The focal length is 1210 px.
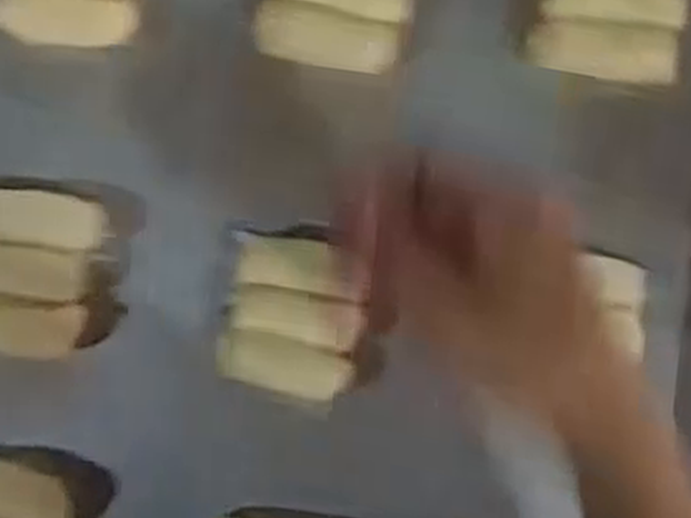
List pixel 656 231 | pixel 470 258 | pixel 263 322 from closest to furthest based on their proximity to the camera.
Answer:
pixel 470 258 → pixel 263 322 → pixel 656 231

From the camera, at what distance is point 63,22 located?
1.977 feet

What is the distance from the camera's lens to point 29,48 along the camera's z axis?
60.1cm

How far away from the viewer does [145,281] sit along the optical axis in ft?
1.976

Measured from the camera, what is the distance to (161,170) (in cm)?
60.5

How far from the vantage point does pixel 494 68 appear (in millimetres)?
677

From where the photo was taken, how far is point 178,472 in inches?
23.92

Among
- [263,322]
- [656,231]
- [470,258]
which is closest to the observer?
[470,258]

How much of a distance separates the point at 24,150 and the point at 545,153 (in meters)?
0.282

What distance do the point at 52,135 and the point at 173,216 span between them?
2.95 inches

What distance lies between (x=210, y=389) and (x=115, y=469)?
6.4cm

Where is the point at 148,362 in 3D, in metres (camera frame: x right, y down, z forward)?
(-0.099, 0.052, 0.603)

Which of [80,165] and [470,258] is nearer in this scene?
[470,258]

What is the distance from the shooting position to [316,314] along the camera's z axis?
1.967 ft

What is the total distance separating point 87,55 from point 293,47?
10.6cm

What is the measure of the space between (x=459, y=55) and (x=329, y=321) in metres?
0.175

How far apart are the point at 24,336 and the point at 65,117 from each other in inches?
4.48

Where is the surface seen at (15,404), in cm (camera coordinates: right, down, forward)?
(-16.6, 7.3, 59.2)

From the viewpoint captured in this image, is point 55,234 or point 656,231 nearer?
point 55,234

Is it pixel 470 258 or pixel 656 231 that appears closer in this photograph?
pixel 470 258

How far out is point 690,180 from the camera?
0.655 metres

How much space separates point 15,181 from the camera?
59.3 centimetres

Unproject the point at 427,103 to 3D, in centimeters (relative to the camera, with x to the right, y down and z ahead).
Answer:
(4.4, -8.5, 67.7)
